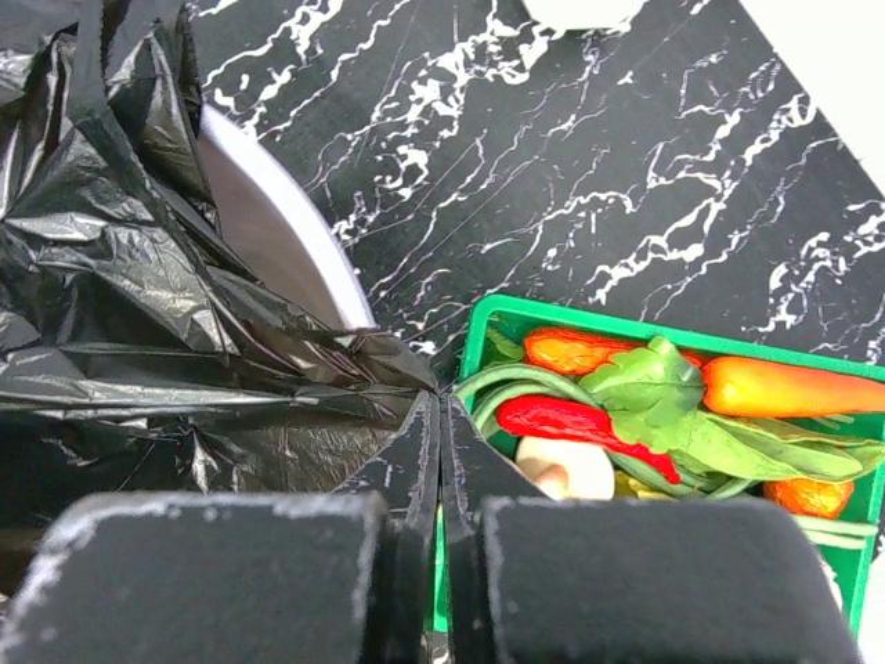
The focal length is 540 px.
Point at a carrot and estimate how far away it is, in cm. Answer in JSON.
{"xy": [744, 386], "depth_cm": 40.2}
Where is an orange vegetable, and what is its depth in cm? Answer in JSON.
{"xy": [799, 497], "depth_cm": 43.0}
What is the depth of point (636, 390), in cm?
40.4
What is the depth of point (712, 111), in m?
0.48
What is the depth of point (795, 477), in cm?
42.8
